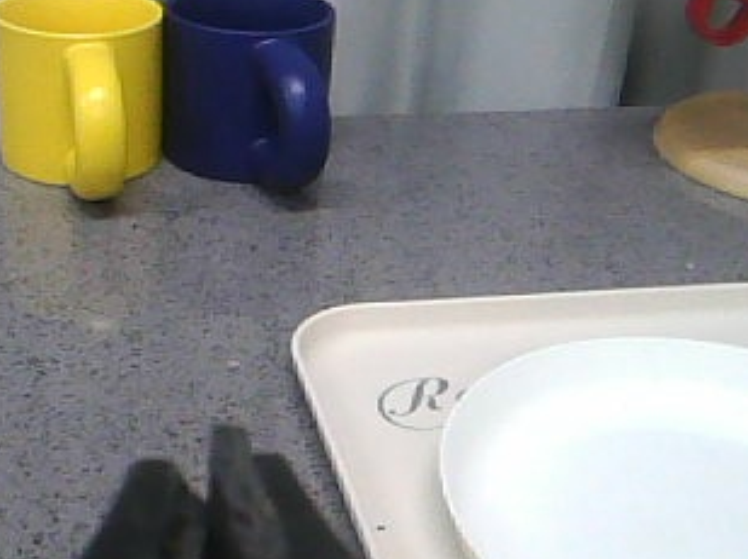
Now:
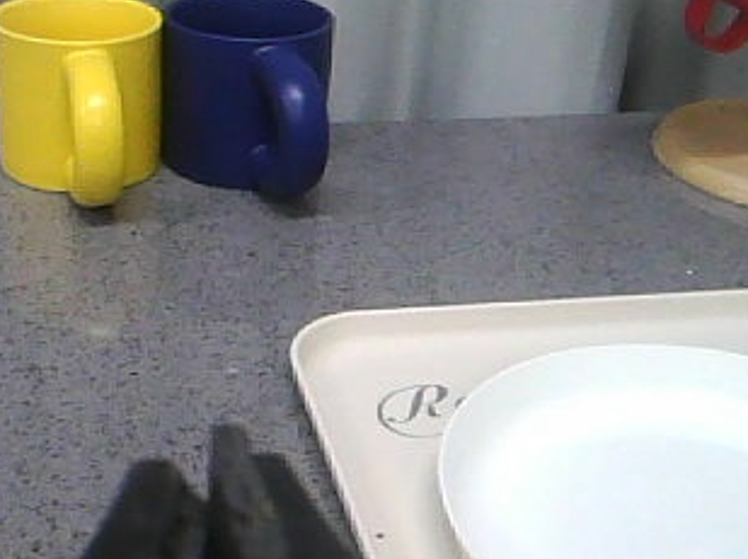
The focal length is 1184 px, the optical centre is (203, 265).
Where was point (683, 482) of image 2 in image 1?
[685, 475]
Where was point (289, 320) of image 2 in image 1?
[290, 313]
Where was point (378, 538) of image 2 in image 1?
[379, 530]
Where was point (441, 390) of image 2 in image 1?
[442, 383]
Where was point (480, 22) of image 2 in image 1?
[481, 17]
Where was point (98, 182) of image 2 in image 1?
[99, 176]
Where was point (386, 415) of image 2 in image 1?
[386, 407]
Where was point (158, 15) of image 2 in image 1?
[159, 8]
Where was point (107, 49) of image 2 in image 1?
[108, 42]
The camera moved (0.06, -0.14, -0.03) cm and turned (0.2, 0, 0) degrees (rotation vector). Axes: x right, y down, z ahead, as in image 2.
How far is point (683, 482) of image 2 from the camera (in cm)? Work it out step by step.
Same point in image 1: (685, 475)
Lens distortion: small
With the camera's turn undone = (685, 475) rotated by (-0.2, 0, 0) degrees = (685, 479)
Parallax in y = 479 − 482 = -3 px, too small to triangulate
Estimated depth ≈ 40.4 cm
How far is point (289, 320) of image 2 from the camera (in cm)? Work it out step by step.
Same point in image 1: (290, 313)
Lens distortion: small
With the camera's turn undone = (290, 313) rotated by (-0.2, 0, 0) degrees = (290, 317)
Parallax in y = 317 − 320 = -3 px, too small to triangulate
Estimated depth ≈ 49.9 cm
